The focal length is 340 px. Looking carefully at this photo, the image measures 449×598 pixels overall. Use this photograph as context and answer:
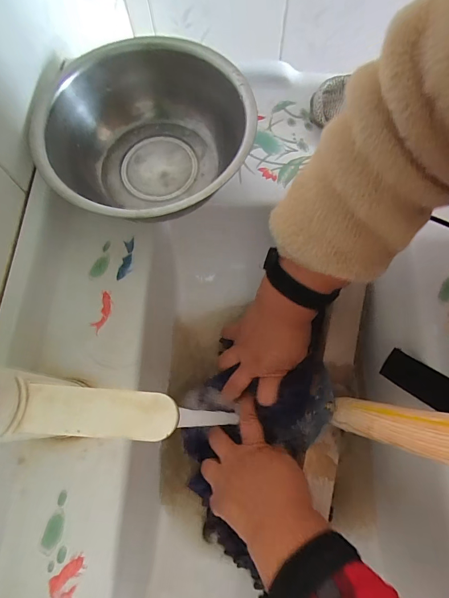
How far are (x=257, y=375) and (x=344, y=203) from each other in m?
0.220

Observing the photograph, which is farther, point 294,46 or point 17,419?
point 294,46

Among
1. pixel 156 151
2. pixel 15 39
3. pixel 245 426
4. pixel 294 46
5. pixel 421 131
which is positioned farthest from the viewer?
pixel 15 39

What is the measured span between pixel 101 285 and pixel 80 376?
95 millimetres

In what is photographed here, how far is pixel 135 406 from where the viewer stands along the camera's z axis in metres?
0.207

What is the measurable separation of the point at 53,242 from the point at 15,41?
812 mm

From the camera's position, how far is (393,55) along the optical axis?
18.6cm

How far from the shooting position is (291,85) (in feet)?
1.329

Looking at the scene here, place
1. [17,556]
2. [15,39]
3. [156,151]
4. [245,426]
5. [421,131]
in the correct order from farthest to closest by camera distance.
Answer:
[15,39] > [156,151] > [245,426] > [17,556] > [421,131]

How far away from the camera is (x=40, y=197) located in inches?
13.29

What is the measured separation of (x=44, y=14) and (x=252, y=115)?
745mm

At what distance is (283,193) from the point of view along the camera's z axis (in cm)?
39.4

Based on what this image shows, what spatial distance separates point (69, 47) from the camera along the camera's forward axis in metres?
0.812

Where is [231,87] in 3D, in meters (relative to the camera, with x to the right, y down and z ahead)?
(0.007, -0.218, 0.352)

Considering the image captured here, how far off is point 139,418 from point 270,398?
0.676 feet

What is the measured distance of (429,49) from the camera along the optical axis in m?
0.175

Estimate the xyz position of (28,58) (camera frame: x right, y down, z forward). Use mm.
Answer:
(-496, -608, 861)

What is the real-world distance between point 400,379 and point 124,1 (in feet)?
2.503

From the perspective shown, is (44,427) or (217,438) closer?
(44,427)

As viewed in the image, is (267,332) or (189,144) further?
(189,144)

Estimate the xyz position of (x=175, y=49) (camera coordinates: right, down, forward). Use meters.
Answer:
(-0.052, -0.262, 0.358)

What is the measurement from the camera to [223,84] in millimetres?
359

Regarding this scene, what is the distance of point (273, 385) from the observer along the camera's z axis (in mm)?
380
